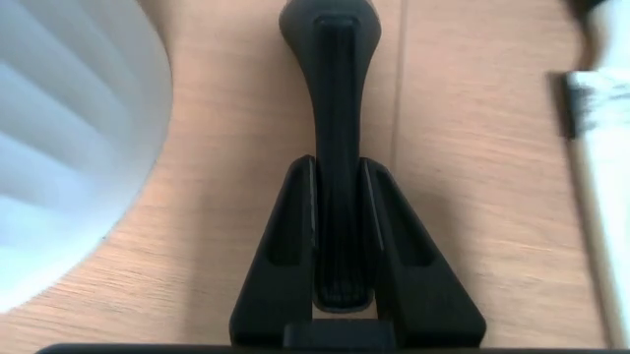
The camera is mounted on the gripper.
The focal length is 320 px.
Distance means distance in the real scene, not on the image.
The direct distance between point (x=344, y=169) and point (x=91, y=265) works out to 10.2 cm.
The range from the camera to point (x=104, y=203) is 12.0 cm.
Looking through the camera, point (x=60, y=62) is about 9.1 cm away.
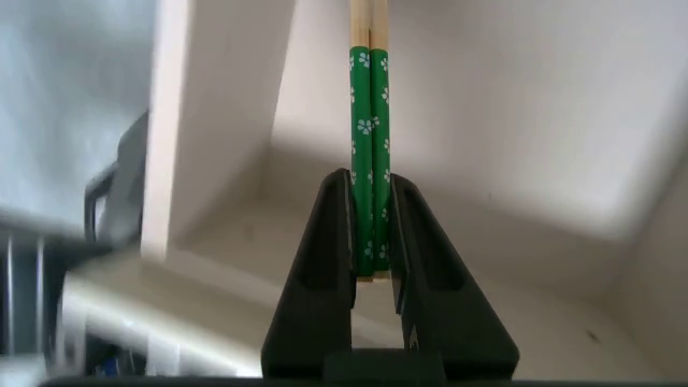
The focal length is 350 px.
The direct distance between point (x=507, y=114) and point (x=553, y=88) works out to 3.3 cm.
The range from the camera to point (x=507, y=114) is 26.3 cm.
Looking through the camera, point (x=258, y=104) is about 27.3 cm away.
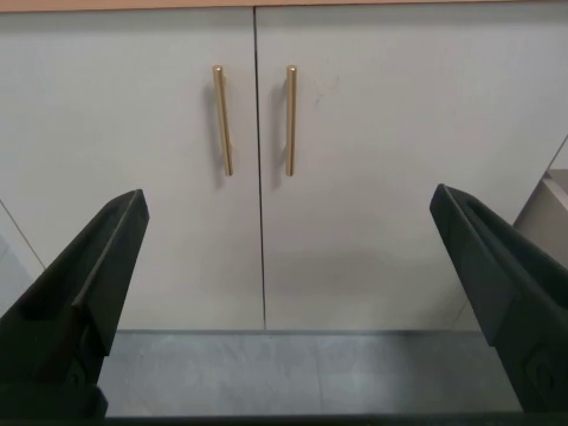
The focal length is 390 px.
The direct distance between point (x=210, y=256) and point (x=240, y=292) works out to 11.1 cm.
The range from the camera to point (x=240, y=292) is 68.0 cm.
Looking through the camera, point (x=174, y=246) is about 58.8 cm away.
